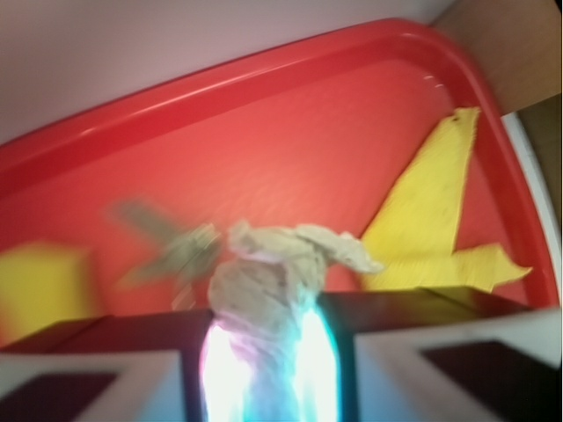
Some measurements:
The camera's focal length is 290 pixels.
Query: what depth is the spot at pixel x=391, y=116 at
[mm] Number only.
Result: 184
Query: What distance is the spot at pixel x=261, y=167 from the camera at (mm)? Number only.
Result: 172
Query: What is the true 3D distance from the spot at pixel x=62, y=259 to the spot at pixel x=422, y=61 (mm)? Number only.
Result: 244
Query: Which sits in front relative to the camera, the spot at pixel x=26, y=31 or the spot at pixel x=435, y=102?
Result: spot at pixel x=26, y=31
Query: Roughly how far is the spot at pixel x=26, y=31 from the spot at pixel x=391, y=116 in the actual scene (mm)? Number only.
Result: 192
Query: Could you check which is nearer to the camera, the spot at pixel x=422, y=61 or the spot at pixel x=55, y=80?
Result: spot at pixel x=55, y=80
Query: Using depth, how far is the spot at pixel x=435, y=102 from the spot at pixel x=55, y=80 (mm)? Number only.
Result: 220
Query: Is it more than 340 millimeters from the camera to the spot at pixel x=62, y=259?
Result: no
